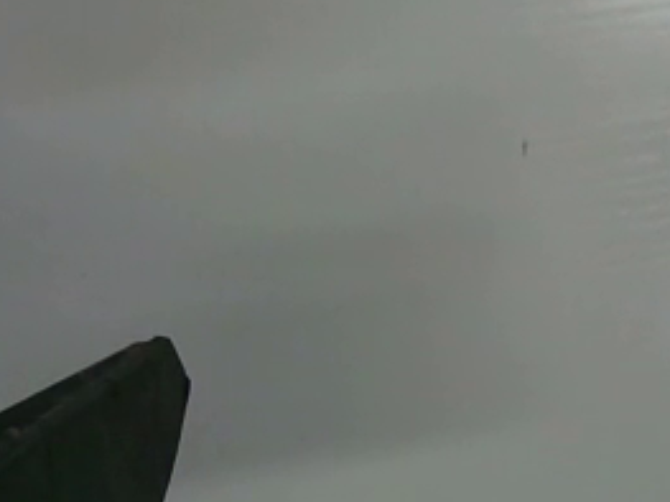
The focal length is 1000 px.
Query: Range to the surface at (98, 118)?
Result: 10.8 in.
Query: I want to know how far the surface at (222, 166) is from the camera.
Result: 10.8 in.
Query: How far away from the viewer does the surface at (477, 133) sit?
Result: 10.5 in.
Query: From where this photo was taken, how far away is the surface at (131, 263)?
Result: 11.2 in.
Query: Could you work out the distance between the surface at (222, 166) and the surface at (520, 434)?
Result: 4.5 in.
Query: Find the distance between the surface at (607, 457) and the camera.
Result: 11.3 in.
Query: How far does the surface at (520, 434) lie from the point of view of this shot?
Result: 11.3 in.
